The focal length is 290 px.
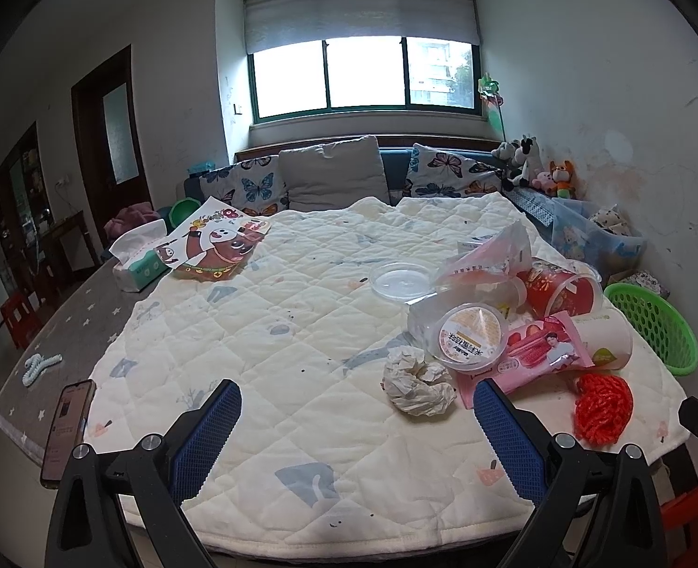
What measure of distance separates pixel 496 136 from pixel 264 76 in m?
2.056

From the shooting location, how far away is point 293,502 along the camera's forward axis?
162 mm

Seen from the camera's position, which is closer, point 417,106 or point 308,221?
point 308,221

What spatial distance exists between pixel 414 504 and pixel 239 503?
129mm

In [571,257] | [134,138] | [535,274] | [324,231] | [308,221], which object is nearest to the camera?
[535,274]

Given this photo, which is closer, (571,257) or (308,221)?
(308,221)

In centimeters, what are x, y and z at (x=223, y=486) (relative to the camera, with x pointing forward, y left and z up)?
(17.0, 10.1, -15.8)

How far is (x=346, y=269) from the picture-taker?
44.5cm

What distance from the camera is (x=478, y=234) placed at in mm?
537

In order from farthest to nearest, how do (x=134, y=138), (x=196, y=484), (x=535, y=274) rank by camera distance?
(x=134, y=138)
(x=535, y=274)
(x=196, y=484)

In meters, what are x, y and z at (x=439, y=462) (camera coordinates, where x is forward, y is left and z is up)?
(0.181, -0.069, -0.135)

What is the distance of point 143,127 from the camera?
154.6cm

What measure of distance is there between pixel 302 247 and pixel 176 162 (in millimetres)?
1905

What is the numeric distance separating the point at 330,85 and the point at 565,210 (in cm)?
212.4

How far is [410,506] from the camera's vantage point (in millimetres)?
153

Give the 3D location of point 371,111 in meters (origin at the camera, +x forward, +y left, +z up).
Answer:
(2.096, -0.179, 1.443)

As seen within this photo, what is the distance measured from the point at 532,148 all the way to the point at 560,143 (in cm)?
19.4

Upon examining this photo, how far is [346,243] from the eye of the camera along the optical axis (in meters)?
0.525

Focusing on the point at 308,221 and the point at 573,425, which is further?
the point at 308,221

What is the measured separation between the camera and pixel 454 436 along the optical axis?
0.199 m

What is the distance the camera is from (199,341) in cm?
32.5

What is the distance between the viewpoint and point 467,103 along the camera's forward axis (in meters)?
2.106

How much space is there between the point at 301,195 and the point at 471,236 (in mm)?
1313
